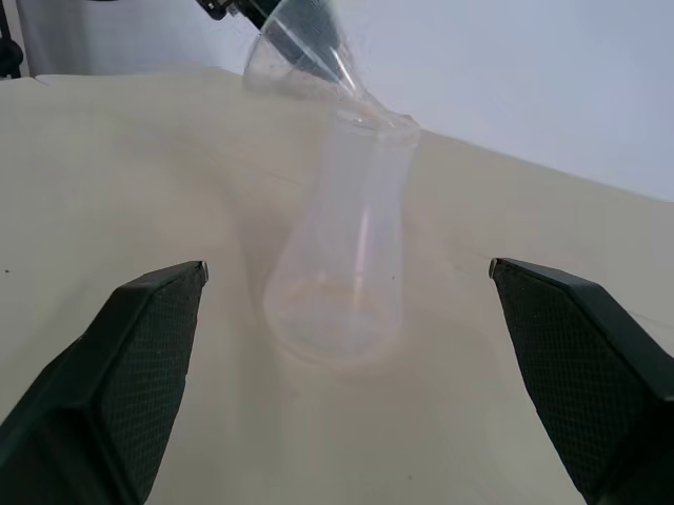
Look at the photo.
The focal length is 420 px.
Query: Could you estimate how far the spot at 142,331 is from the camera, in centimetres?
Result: 6.6
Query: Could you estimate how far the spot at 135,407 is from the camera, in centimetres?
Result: 6.4
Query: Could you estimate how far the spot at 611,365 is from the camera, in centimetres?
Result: 6.2
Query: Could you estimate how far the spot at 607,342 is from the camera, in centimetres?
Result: 6.3
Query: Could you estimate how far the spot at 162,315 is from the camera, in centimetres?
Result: 7.5
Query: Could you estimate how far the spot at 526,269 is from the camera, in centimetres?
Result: 8.6
